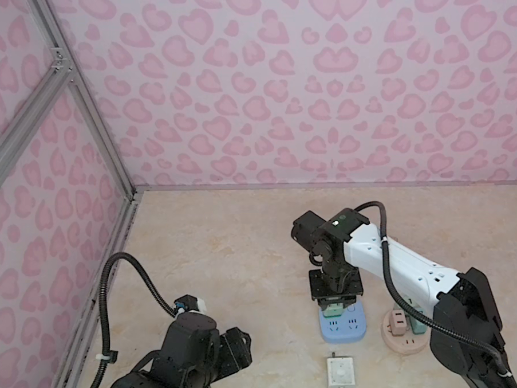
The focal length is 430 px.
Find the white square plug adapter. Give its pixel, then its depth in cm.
(340, 371), 86.2 cm
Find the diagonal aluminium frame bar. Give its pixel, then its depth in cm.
(23, 123), 79.6 cm
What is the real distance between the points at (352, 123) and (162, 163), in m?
0.542
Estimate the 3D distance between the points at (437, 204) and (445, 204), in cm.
2.1
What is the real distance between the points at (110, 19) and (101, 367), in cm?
70.8
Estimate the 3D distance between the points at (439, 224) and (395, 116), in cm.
30.8
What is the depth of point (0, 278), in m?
0.784
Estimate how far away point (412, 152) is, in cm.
118.5
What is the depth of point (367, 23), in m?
0.924
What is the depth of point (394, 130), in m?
1.133
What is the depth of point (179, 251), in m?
1.100
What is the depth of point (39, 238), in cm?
89.5
